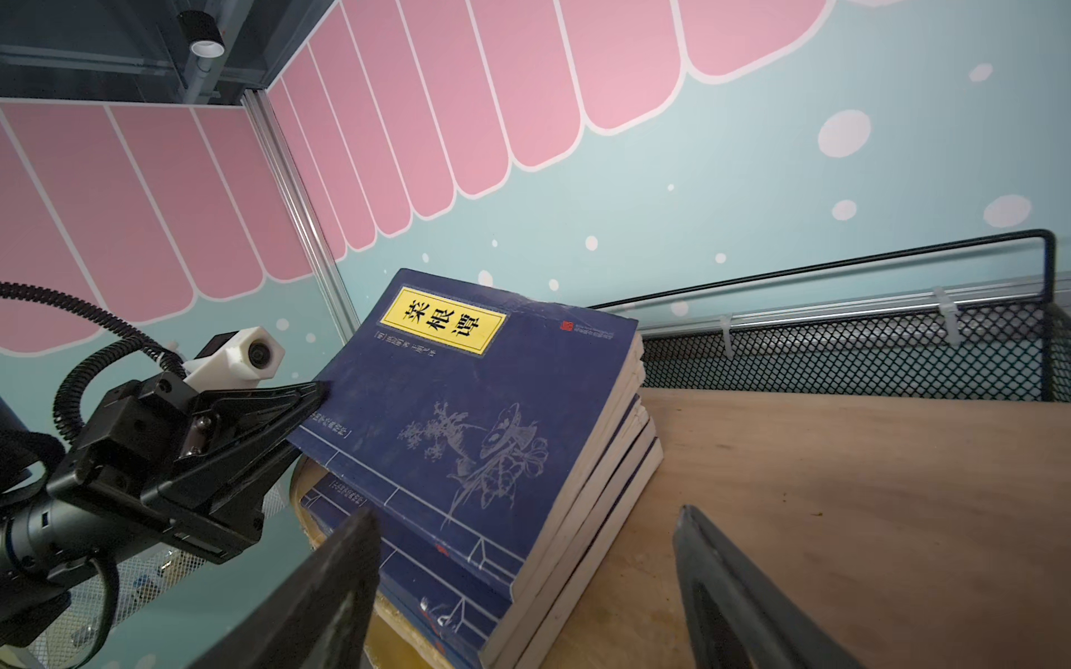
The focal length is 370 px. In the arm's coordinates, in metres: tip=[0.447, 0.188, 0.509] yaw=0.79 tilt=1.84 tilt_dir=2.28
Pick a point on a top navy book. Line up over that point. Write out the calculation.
Top navy book: pixel (470, 379)
Going straight down, the gripper lands: below the image
Error right in the image ≈ -0.026 m
Error up in the image ≈ 0.105 m
Image right, in the arm's axes = (cos(yaw), sin(yaw)) = (cos(0.79), sin(0.79)) = (0.704, 0.710)
Image up, in the arm's axes = (-sin(yaw), cos(yaw)) = (-0.710, 0.704)
Move = error right · image right + error up · image up = -0.026 · (0.704, 0.710) + 0.105 · (-0.710, 0.704) = (-0.093, 0.055) m
New position = tip + move = (0.447, 0.188) + (-0.093, 0.055) = (0.354, 0.243) m
Length of the move = √((-0.093)² + 0.055²) = 0.108 m
Lined up already (within 0.02 m)? 0.108 ≥ 0.02, so no
